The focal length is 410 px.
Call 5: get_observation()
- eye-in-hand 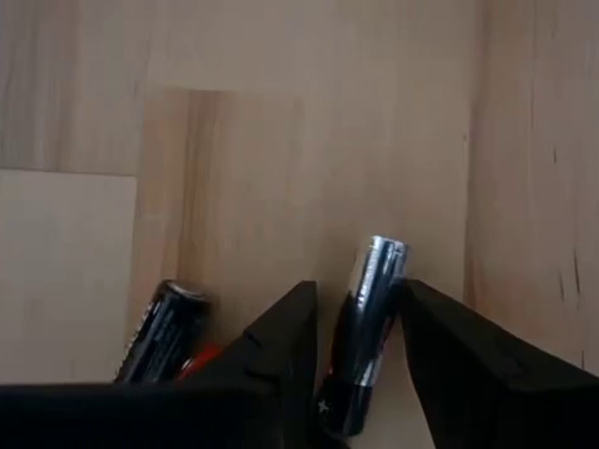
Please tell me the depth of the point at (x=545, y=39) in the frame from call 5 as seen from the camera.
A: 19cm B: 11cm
B
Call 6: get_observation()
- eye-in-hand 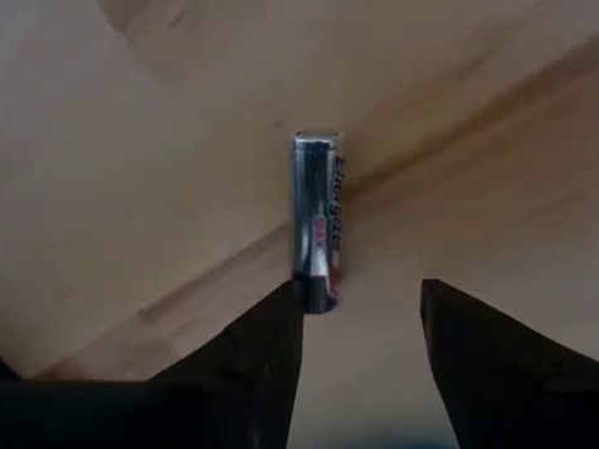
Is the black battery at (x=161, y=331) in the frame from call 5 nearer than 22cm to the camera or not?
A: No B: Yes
B
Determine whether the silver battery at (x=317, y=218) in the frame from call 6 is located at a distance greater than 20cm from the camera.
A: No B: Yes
A
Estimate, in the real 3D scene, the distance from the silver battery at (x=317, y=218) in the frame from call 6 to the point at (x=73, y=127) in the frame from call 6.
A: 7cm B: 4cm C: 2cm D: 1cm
A
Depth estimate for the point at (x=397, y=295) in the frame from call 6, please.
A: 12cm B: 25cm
A
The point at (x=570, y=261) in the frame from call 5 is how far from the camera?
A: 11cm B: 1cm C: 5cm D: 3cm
A
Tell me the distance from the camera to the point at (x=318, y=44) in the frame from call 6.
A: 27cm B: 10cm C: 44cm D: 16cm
B
